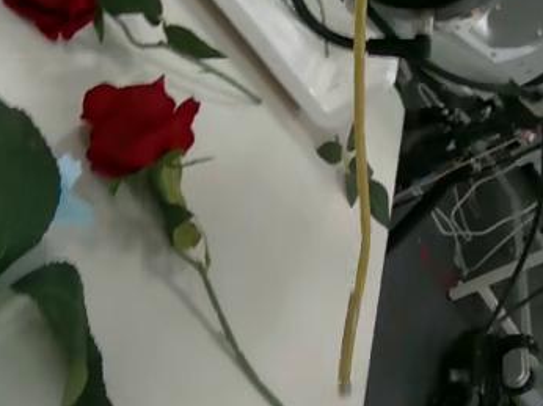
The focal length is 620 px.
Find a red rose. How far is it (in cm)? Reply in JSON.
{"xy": [132, 127], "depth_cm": 41.7}
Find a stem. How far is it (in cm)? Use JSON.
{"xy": [201, 270], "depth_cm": 46.3}
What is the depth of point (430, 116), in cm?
118.0
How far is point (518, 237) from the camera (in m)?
3.830
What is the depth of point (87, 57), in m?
0.485
